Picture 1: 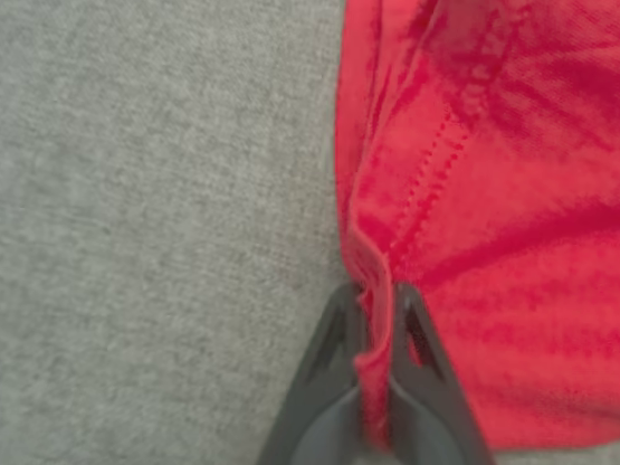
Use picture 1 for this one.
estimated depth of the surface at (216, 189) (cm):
10.7
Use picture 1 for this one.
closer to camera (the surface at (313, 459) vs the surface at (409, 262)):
surface at (313, 459)
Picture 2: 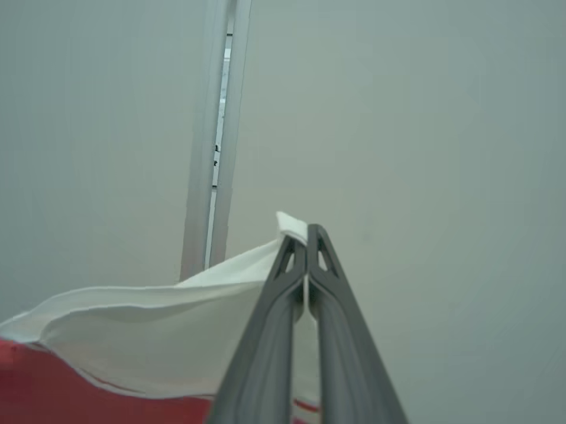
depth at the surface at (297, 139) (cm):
49.8
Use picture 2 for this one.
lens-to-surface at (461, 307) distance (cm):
46.7
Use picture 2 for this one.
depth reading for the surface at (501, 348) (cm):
45.6
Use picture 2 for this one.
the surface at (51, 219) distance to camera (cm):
51.4
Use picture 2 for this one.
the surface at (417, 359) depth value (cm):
48.1
